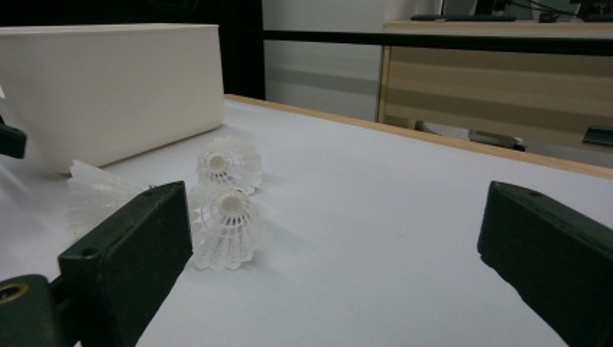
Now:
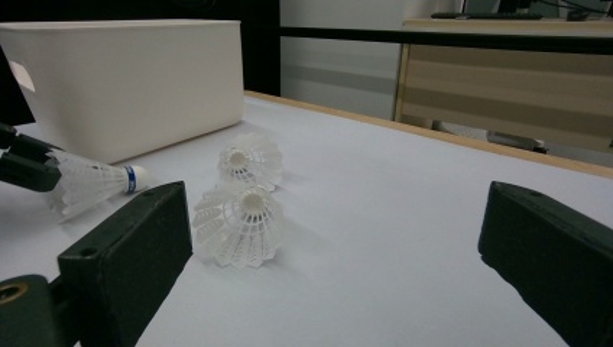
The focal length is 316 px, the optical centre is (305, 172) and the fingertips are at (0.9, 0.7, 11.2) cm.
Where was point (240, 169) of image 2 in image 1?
[220, 173]
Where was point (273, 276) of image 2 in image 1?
[252, 278]
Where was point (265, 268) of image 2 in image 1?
[243, 269]
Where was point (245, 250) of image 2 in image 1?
[223, 253]
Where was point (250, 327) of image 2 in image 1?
[228, 329]
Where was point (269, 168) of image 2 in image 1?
[249, 171]
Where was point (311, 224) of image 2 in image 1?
[291, 225]
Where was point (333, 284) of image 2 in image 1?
[312, 283]
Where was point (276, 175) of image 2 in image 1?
[256, 178]
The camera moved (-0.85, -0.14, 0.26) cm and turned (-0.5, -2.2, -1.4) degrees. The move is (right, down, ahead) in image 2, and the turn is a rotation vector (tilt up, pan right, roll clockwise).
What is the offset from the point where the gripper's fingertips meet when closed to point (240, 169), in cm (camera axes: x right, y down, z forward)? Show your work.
Same point in image 1: (220, 173)
Lens distortion: small
Without the rotation = (220, 173) rotated by (0.5, 2.2, 1.4) degrees = (233, 168)
Disparity in x = 233 − 240 = -7 px, too small to triangulate
Depth ≈ 33.7 cm
Right of the camera = (x − centre x) × depth ÷ focal length = (240 − 305) × 33.7 ÷ 316 = -6.9 cm
Down from the camera = (y − centre y) × depth ÷ focal length = (169 − 172) × 33.7 ÷ 316 = -0.3 cm
Offset = (right, down, depth) − fingertips = (-6.9, -0.3, 33.7) − (0.9, 0.7, 11.2) = (-7.8, -1.0, 22.5) cm
Between the fingers? no
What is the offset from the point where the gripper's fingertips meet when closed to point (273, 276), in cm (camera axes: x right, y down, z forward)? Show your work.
Same point in image 1: (252, 278)
Lens distortion: small, but the shift is too small to rely on once the turn is undone
Depth ≈ 21.3 cm
Right of the camera = (x − centre x) × depth ÷ focal length = (273 − 305) × 21.3 ÷ 316 = -2.2 cm
Down from the camera = (y − centre y) × depth ÷ focal length = (276 − 172) × 21.3 ÷ 316 = 7.0 cm
Offset = (right, down, depth) − fingertips = (-2.2, 7.0, 21.3) − (0.9, 0.7, 11.2) = (-3.1, 6.3, 10.1) cm
Between the fingers? no
